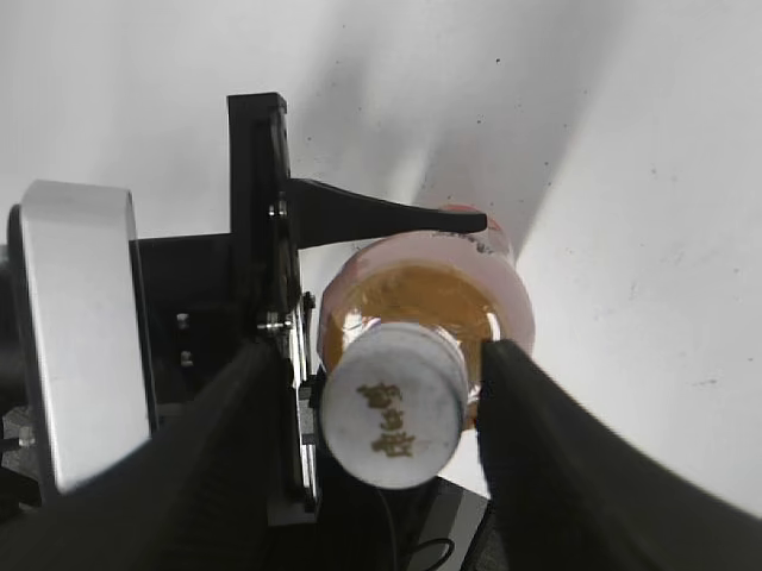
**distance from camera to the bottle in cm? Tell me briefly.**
Maybe 14.1 centimetres.

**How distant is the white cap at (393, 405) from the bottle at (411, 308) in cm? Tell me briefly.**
Just about 4.1 centimetres.

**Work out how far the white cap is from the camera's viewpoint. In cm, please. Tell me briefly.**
Maybe 10.3 centimetres.

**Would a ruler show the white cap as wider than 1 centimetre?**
Yes.

